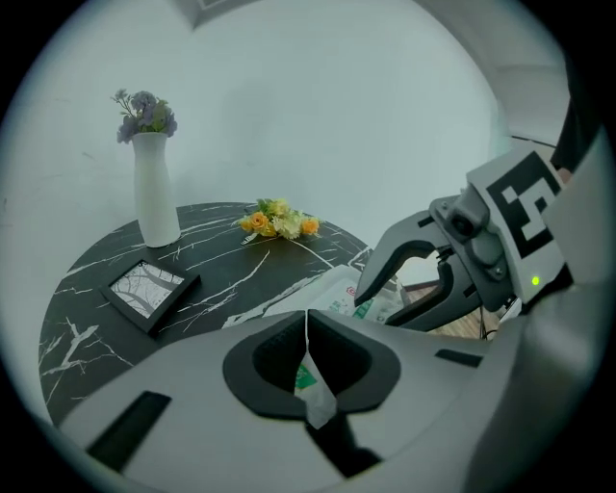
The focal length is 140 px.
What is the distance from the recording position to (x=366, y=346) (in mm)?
54

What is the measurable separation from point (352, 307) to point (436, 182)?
3.770 ft

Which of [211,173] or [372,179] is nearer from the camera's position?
[211,173]

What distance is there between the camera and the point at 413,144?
61.0 cm

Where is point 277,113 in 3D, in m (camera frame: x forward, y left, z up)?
(0.469, 0.117, 0.531)

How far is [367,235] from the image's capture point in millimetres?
838

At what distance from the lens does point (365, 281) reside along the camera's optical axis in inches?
5.27

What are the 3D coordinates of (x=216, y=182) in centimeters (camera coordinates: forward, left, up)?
(55.3, 39.9, 26.8)

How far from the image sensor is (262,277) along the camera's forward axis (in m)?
0.24

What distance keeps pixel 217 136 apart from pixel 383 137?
30.20 inches

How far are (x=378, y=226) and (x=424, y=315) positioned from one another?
82.0cm

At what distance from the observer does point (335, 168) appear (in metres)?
0.62

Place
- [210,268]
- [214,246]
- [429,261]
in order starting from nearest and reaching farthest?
[210,268]
[214,246]
[429,261]

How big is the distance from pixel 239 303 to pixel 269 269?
0.09 m

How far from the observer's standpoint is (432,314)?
0.299ft

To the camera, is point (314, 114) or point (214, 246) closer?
point (214, 246)

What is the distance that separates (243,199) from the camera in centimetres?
61.7

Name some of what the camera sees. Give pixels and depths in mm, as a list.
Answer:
- pack [341, 288]: 175 mm
